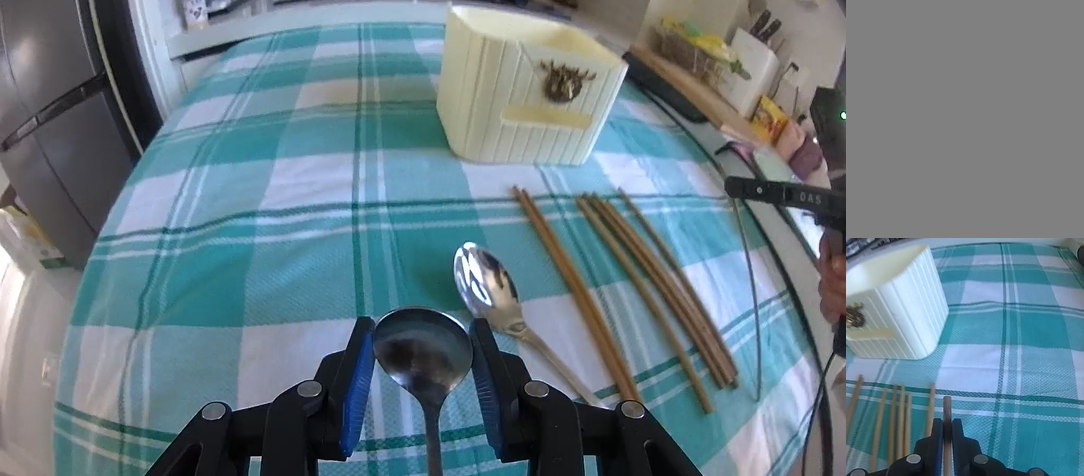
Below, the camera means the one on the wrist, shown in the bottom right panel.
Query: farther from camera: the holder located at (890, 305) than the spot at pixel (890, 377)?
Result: No.
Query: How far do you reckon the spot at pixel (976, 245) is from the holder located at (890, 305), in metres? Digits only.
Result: 0.474
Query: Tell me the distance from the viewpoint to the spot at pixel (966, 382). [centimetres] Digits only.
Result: 21.8
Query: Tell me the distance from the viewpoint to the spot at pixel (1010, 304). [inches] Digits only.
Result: 11.7
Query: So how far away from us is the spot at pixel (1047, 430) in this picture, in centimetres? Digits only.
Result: 16.5
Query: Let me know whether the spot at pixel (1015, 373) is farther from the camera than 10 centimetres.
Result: Yes.
